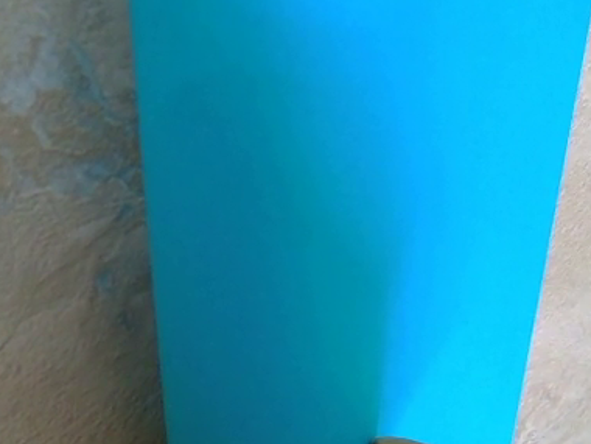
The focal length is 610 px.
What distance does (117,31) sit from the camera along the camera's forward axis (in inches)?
2.57

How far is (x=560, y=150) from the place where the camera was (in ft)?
0.395

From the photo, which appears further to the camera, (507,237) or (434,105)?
(507,237)

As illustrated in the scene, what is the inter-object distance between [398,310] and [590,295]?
7.5cm

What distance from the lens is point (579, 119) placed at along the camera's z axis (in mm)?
122

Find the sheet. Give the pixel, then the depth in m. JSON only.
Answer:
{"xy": [346, 187], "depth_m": 0.079}

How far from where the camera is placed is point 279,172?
70 mm

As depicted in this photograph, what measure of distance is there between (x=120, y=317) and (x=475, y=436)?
0.089 m

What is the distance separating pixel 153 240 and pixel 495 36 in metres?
0.062

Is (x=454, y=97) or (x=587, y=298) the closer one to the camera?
(x=454, y=97)

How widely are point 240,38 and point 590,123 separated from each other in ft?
0.291

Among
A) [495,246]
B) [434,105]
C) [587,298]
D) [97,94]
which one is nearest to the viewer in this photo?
[97,94]

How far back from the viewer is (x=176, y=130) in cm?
6.6

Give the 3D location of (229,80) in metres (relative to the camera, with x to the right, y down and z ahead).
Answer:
(-0.007, -0.015, 0.065)

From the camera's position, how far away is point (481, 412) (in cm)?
13.0

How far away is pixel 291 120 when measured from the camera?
0.229 ft

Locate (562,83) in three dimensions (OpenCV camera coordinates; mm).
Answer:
(49, -25, 114)

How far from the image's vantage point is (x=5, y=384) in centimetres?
6.9
